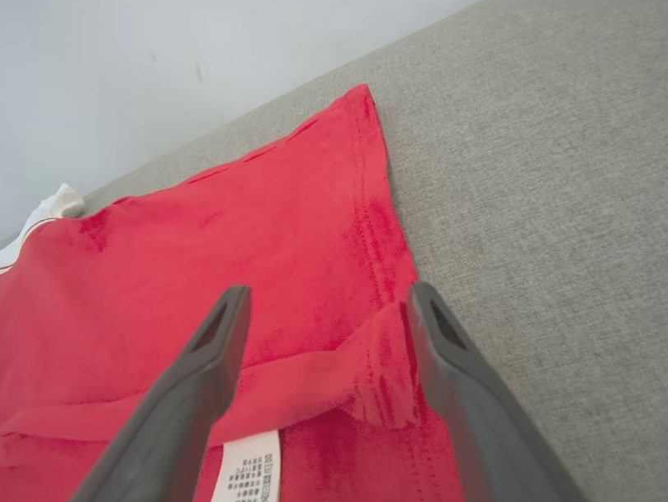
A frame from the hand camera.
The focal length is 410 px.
Which of these is closer to the viewer: the spot at pixel <280, 360> or the white label seen at <248, 482>?
The white label seen at <248, 482>.
What's farther from the viewpoint: the pale wall seen at <21, 55> or the red shirt seen at <187, 271>?
The pale wall.
Determine whether the spot at pixel <389, 456> or the spot at pixel <596, 212> is closer to the camera.
The spot at pixel <389, 456>.
